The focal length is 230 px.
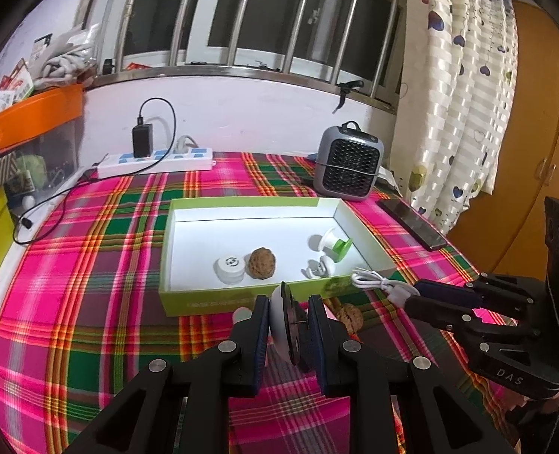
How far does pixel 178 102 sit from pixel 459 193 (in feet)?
3.29

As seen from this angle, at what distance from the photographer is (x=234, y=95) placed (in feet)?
1.54

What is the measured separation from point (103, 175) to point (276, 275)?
1.326 ft

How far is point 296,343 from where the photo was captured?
0.317 feet

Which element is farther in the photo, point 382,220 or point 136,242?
point 382,220

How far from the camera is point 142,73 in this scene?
1.202 ft

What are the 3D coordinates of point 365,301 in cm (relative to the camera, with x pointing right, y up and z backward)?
(9.2, -7.9, -22.5)

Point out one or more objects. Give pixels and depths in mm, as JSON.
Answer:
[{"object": "green-and-white hook", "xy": [333, 244], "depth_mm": 266}, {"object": "walnut", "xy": [262, 261], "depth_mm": 214}, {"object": "grey heater", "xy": [347, 161], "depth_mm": 376}, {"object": "small white knob", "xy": [319, 268], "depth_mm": 245}, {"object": "phone", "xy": [412, 222], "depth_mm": 392}, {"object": "flat round disc", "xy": [283, 325], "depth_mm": 98}]

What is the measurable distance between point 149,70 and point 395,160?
2.165 feet

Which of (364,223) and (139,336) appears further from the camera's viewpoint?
(364,223)

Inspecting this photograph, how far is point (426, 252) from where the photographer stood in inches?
12.92

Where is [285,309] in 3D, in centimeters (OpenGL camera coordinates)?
(0.3, -3.8, -10.3)

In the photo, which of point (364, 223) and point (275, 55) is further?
point (275, 55)

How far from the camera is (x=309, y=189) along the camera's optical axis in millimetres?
426

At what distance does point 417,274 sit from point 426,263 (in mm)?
45

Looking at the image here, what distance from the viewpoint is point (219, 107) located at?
0.48 metres

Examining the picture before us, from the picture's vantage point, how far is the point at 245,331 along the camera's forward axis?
0.281ft

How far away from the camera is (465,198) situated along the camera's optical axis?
0.72 metres
